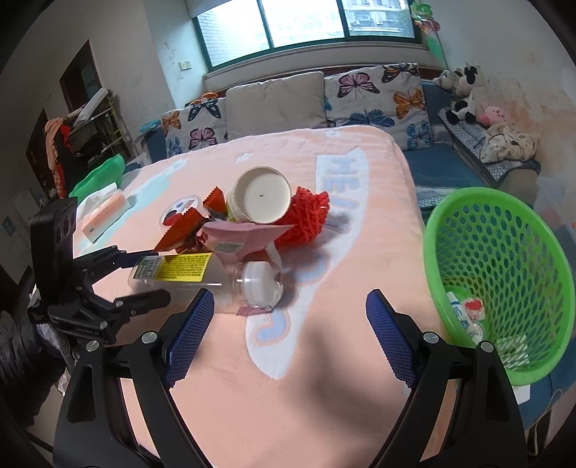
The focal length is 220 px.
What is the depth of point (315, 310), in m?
0.193
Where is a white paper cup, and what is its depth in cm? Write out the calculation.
Pixel: (261, 195)
Opposite edges: (256, 223), (260, 166)
Size in pixels = √((260 - 256)² + (223 - 166)²) = 57 px
Actual size ≈ 5.2 cm
Distance = focal length · actual size / size in pixels = 220 · 5.2 / 57 = 20.1 cm
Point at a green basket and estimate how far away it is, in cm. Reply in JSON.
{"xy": [471, 228], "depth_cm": 26.3}
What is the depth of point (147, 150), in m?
1.467
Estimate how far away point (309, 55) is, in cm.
141.2
